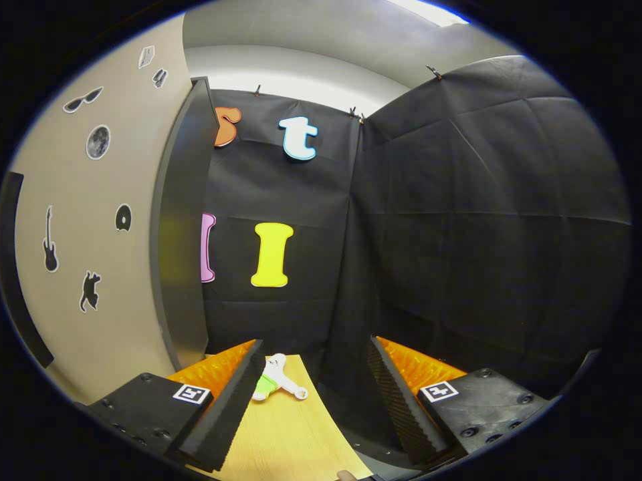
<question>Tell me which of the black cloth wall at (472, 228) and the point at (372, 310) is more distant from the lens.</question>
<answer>the point at (372, 310)</answer>
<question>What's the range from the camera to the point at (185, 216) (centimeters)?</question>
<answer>18.0 centimeters</answer>
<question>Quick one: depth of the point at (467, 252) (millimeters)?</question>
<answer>197 millimeters</answer>
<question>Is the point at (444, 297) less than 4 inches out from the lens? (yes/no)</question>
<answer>no</answer>
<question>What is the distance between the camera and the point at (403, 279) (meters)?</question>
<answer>0.274 meters</answer>
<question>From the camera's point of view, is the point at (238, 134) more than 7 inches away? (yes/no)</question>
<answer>yes</answer>
